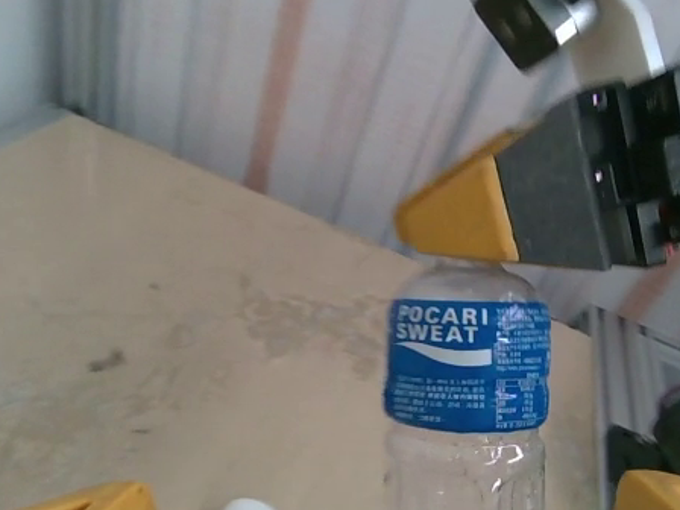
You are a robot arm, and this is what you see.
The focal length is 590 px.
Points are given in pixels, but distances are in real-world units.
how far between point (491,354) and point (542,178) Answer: That's roughly 6.3 centimeters.
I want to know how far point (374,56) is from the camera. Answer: It's roughly 69.0 centimeters from the lens.
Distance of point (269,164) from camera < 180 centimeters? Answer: Yes
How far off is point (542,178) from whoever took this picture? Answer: The camera is 20.0 centimeters from point (542,178).
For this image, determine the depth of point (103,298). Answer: Roughly 54.1 centimeters from the viewpoint.
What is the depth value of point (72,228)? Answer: Estimated at 60.3 centimeters.
